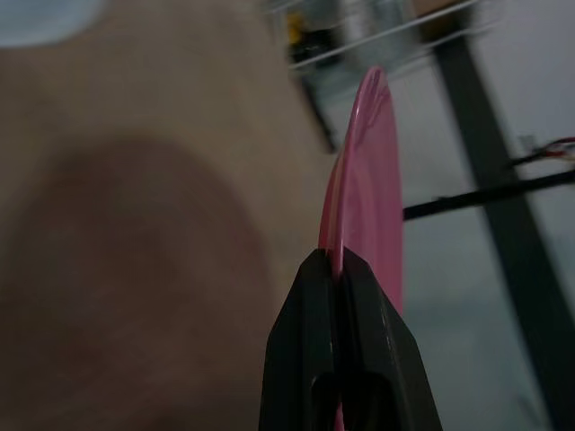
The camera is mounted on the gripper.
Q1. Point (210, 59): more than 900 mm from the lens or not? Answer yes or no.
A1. No

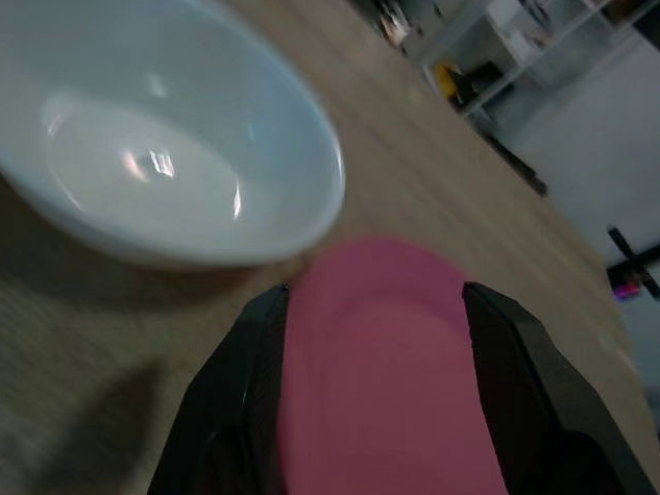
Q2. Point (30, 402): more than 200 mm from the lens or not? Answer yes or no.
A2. No

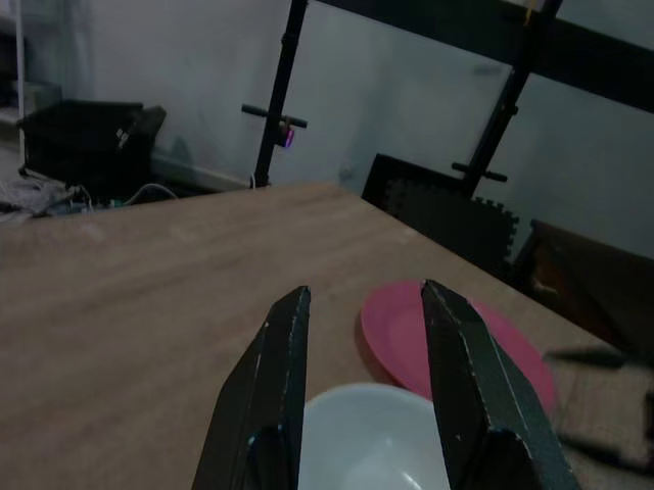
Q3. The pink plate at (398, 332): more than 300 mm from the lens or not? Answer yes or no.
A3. Yes

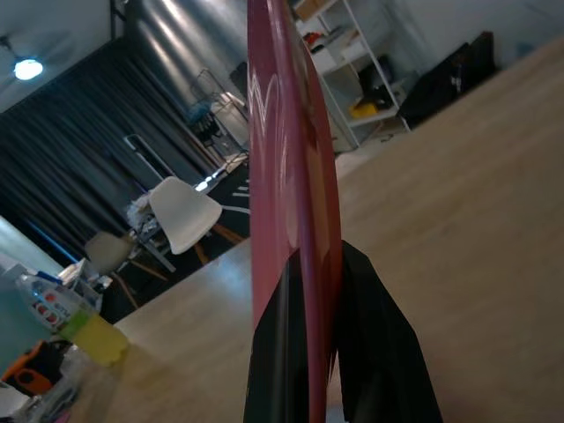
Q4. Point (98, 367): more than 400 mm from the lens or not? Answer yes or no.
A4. Yes

